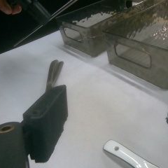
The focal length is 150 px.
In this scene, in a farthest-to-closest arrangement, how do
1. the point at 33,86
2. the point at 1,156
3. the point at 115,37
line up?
1. the point at 33,86
2. the point at 115,37
3. the point at 1,156

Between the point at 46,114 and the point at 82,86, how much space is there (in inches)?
9.28

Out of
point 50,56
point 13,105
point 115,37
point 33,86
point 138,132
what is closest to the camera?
point 138,132

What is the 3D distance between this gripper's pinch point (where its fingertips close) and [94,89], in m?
0.180

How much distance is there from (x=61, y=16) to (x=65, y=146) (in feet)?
1.161

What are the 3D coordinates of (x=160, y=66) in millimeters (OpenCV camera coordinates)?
(119, -27, 223)

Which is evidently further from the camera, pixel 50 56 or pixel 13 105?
pixel 50 56

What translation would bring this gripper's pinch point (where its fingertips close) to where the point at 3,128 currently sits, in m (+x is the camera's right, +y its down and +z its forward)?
(-0.057, 0.012, -0.043)

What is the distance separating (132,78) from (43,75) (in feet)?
0.665

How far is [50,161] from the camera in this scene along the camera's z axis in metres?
0.203

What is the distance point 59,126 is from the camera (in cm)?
8.4

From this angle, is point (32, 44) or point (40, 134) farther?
point (32, 44)

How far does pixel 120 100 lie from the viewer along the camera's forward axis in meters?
0.252

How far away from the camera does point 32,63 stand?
426 millimetres

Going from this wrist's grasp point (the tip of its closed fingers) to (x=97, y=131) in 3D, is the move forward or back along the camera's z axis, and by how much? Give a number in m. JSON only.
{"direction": "forward", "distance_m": 0.109}

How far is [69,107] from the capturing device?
269 millimetres

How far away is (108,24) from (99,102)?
0.653 feet

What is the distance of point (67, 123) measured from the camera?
243 millimetres

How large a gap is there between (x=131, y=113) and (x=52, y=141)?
17.5 centimetres

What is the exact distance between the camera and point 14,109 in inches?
11.83

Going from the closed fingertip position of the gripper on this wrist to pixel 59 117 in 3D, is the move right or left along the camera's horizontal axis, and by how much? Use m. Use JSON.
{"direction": "left", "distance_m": 0.036}

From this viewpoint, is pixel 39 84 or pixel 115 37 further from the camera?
pixel 39 84

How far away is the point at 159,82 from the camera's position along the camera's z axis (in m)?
0.245

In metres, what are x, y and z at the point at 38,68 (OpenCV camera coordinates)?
(-0.112, -0.038, 0.398)

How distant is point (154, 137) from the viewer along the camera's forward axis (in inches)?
7.46

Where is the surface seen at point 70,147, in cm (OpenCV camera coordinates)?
(-1.8, 8.6, 21.1)
